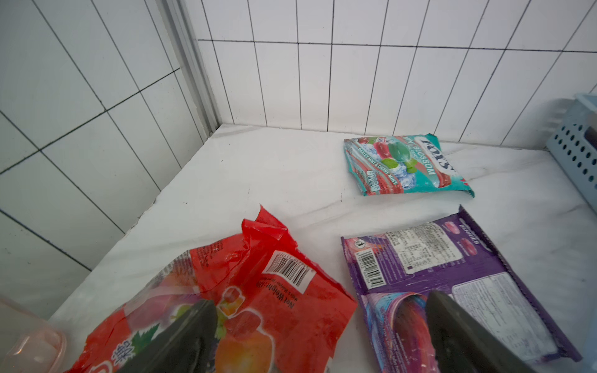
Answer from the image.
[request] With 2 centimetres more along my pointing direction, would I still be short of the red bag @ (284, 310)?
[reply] yes
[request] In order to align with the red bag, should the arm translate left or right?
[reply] left
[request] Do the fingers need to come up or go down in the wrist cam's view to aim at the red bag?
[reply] down
